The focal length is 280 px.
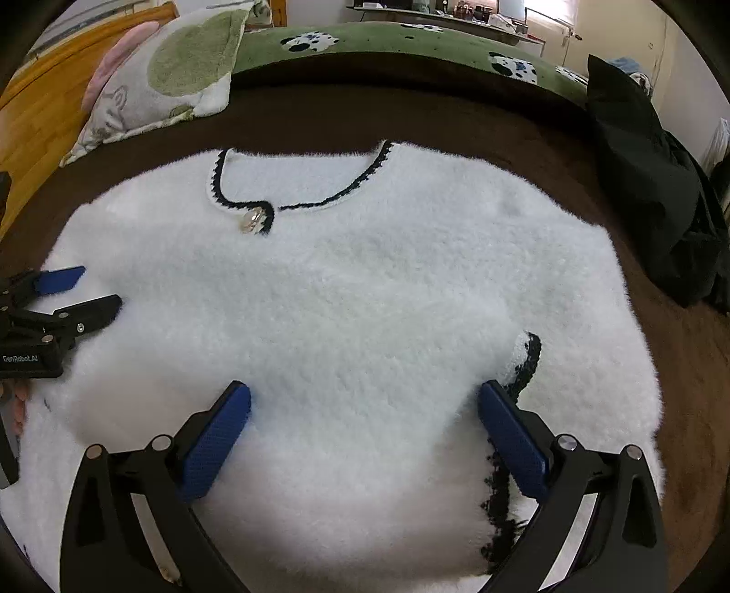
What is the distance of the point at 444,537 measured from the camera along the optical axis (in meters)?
0.075

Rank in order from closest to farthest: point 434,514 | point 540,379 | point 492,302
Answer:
point 434,514
point 540,379
point 492,302

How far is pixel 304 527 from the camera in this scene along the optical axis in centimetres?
7.8

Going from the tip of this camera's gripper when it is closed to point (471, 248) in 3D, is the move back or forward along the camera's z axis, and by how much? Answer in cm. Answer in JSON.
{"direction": "forward", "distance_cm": 2.2}

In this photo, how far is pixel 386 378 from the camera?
4.27 inches

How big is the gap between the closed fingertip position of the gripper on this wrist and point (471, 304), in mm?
62

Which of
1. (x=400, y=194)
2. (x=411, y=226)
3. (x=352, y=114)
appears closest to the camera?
(x=411, y=226)

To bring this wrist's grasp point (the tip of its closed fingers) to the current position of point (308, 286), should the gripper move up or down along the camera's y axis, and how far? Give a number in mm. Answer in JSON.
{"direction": "up", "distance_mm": 44}

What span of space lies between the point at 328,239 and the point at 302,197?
5.8 centimetres

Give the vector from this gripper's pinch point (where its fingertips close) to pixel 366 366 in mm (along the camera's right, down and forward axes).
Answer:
(0, -11, -19)

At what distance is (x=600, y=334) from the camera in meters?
0.117

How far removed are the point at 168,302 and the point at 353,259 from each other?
10.8 cm

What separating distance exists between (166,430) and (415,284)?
140 mm

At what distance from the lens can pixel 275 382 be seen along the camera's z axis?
11.0 cm

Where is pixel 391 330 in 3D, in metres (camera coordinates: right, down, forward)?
(0.012, 0.012, 0.120)

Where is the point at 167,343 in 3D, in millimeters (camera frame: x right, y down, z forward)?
(-101, 21, 117)

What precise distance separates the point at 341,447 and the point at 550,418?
92mm

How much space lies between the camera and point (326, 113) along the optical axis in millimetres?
315

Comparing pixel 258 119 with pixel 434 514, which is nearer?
pixel 434 514

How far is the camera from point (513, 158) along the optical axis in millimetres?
263

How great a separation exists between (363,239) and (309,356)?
7.5cm

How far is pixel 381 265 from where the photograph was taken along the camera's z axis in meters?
0.144

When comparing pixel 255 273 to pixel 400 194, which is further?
pixel 400 194

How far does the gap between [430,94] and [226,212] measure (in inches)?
17.12

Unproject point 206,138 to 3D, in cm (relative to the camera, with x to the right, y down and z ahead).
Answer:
(-21.8, -22.8, 29.3)

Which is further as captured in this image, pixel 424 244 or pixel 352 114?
pixel 352 114

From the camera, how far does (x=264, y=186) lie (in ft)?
0.668
